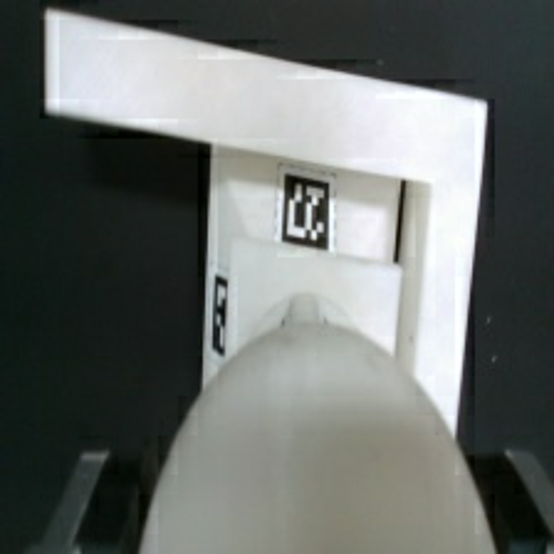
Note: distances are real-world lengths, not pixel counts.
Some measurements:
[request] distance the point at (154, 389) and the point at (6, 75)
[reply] 11 cm.
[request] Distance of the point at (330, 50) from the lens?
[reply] 18 cm.
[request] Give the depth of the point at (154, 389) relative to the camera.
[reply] 20 cm.
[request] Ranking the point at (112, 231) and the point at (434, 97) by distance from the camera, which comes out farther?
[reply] The point at (112, 231).
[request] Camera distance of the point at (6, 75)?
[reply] 18 cm.
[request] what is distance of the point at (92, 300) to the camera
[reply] 19 cm.
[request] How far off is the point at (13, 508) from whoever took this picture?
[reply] 20 cm.
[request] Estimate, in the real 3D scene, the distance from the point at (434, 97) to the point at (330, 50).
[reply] 5 cm.
